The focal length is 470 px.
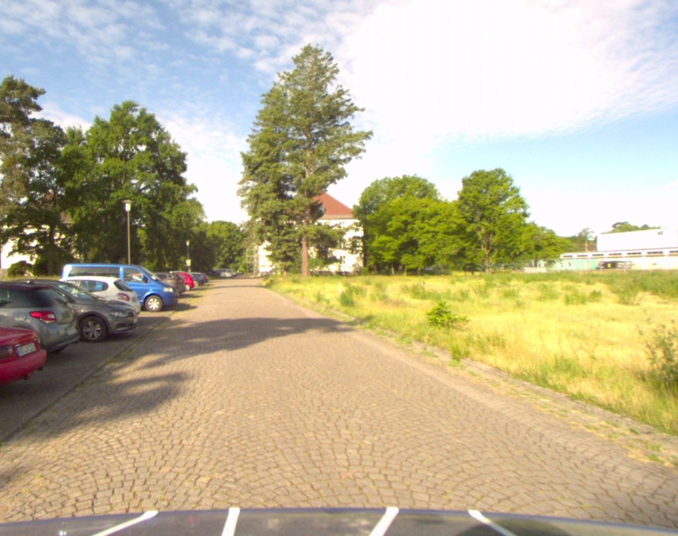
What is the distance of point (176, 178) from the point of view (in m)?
69.9

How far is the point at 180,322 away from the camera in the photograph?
1499 centimetres

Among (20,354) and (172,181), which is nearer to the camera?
(20,354)

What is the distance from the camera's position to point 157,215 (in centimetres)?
6216

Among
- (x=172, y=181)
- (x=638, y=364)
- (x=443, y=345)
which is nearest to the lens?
(x=638, y=364)

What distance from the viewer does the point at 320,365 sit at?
27.3 feet

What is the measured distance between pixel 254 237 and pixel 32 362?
58.4 m

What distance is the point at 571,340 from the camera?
1041 centimetres

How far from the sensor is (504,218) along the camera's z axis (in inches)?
1951

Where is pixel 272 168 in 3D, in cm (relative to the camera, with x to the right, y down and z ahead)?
(-859, -1228, 5797)

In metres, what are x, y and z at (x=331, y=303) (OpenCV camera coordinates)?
(-0.50, 1.54, 20.41)

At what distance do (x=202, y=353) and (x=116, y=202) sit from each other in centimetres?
5976

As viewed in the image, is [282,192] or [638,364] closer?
[638,364]

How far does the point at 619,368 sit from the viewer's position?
857 centimetres

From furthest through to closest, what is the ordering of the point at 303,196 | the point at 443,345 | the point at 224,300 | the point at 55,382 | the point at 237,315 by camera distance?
1. the point at 303,196
2. the point at 224,300
3. the point at 237,315
4. the point at 443,345
5. the point at 55,382

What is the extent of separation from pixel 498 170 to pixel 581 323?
41816mm

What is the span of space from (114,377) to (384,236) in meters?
60.3

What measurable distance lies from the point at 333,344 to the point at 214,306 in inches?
458

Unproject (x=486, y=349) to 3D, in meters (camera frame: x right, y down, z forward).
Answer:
(2.55, 1.49, 9.35)

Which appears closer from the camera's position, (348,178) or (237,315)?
(237,315)

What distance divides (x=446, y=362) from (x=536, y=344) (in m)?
2.57

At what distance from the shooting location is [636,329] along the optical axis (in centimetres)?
1325

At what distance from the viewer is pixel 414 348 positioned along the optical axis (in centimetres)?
1039
